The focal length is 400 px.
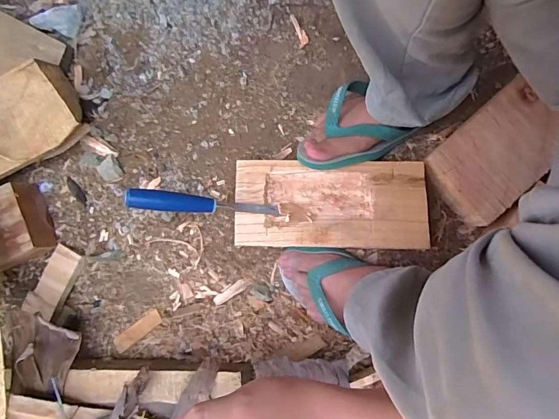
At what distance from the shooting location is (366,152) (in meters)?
0.541

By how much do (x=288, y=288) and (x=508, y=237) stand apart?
1.420 feet

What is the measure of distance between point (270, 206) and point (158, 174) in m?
0.196

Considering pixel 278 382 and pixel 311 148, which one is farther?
pixel 311 148

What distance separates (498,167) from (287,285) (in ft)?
1.072

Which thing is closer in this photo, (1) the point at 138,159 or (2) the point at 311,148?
(2) the point at 311,148

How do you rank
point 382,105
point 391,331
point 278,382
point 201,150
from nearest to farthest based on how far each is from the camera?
point 391,331 < point 278,382 < point 382,105 < point 201,150

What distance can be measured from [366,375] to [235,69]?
487 mm

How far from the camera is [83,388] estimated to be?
548mm

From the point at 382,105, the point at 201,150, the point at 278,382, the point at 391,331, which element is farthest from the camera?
the point at 201,150

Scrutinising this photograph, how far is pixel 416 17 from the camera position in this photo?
1.089 ft

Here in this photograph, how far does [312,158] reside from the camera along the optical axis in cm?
52.3

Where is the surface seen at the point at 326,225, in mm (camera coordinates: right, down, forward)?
(65, 22, 544)

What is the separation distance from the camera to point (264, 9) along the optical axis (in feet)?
2.056

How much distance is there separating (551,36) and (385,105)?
19.0 centimetres

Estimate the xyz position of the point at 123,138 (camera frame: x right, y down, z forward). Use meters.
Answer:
(-0.247, -0.113, 0.631)

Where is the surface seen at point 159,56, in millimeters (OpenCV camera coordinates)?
(-194, -247, 641)

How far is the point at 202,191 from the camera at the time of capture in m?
0.610

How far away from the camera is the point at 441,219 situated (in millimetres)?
577

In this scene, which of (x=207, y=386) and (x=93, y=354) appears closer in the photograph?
(x=207, y=386)

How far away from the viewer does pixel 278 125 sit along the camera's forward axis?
2.018 ft

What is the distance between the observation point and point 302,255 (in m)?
0.543

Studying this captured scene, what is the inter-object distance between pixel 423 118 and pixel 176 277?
419mm
